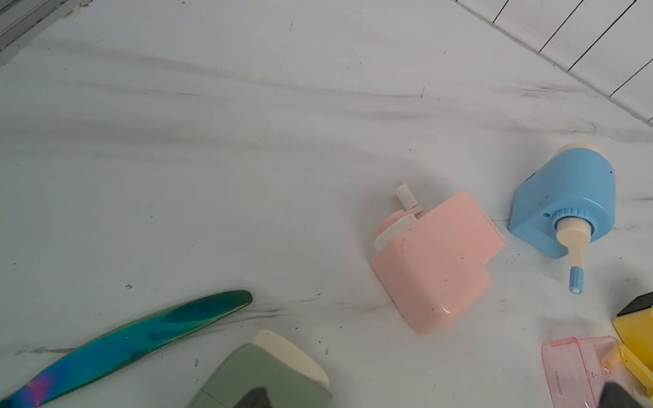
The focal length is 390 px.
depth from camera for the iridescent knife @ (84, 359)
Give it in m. I'd say 0.233 m.
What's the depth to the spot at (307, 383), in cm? The depth is 20.1 cm.
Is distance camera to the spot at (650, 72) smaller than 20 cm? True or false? False
